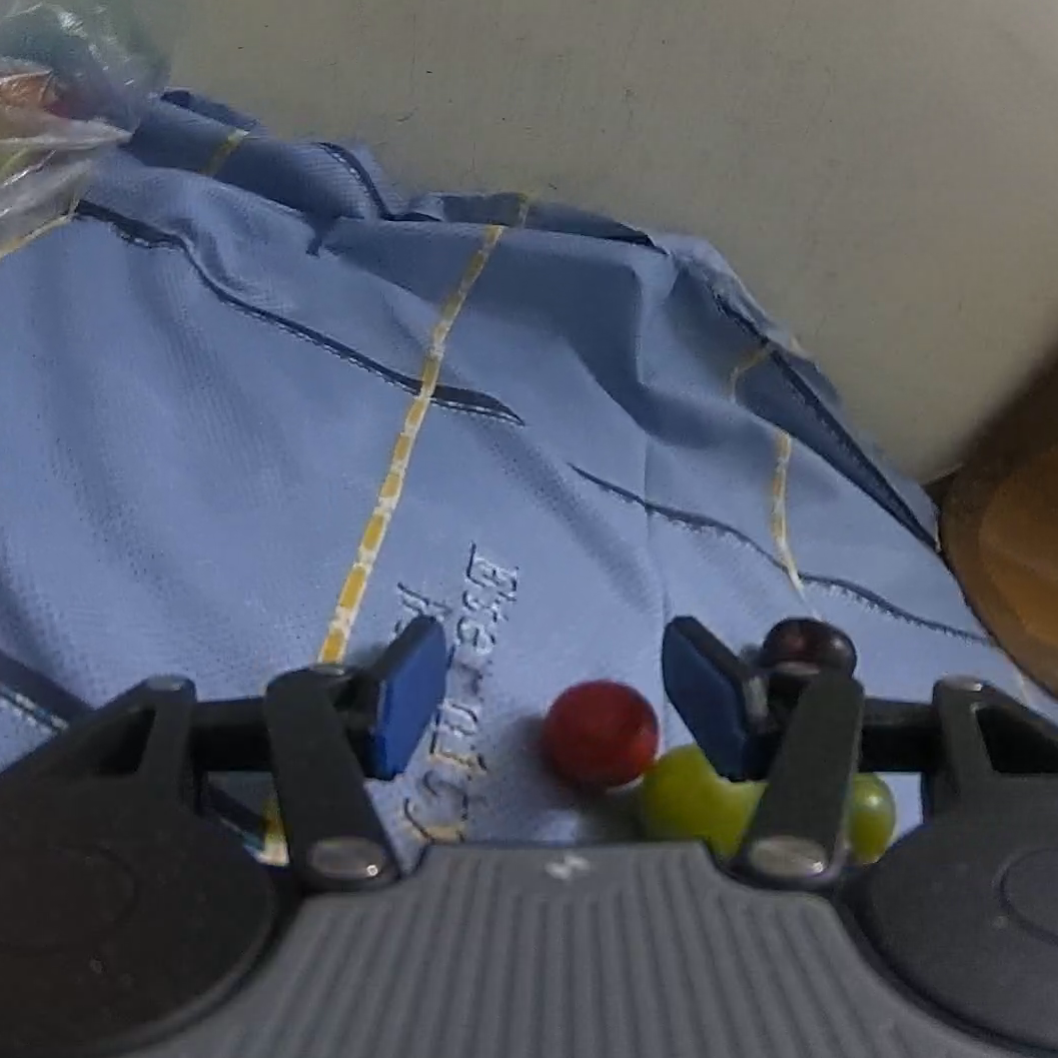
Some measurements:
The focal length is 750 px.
To grasp the red fruit at (x=601, y=729), the gripper must open about 2.5 centimeters.
